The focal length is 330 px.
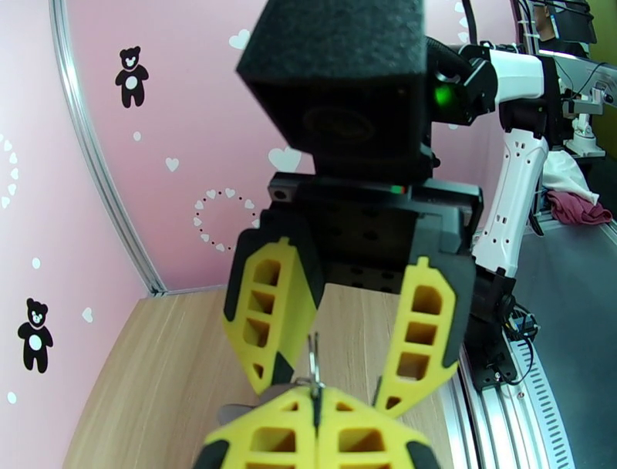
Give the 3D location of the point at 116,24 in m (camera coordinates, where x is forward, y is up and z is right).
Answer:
(0.478, 0.493, -0.456)

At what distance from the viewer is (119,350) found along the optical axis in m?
0.618

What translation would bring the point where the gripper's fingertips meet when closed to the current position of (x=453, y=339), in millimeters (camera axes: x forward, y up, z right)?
(10, 15, 44)

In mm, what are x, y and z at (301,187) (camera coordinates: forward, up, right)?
(137, 23, -7)

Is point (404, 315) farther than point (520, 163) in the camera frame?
No

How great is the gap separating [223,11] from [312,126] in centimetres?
62.1

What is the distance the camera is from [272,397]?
10.4 cm

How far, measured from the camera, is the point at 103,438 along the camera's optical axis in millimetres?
407

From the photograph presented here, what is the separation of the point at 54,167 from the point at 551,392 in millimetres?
1036

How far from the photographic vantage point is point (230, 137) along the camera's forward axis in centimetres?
63.7

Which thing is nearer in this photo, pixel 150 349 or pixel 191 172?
pixel 150 349

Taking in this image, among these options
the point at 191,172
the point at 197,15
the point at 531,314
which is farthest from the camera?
the point at 191,172

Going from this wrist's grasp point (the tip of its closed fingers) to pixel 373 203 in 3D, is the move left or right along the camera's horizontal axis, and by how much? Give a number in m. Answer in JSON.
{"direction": "right", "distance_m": 0.020}

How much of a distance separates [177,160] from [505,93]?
2.130ft

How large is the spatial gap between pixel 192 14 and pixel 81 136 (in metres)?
0.408

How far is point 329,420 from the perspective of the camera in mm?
71

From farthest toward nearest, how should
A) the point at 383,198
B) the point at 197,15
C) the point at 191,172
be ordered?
the point at 191,172
the point at 197,15
the point at 383,198

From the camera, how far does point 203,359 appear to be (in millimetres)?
560

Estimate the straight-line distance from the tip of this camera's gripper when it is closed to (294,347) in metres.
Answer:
0.037

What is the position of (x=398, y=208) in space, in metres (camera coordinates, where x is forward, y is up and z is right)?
(0.122, 0.013, 0.031)

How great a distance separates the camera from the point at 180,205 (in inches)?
28.51

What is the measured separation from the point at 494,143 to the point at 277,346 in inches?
26.66

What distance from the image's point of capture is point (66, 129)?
559mm

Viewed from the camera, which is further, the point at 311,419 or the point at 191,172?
the point at 191,172

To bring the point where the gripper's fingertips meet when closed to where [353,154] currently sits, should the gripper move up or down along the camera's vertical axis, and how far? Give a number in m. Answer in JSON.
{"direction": "up", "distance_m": 0.072}

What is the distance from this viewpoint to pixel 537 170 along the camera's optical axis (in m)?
0.340

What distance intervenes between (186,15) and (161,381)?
0.731 meters
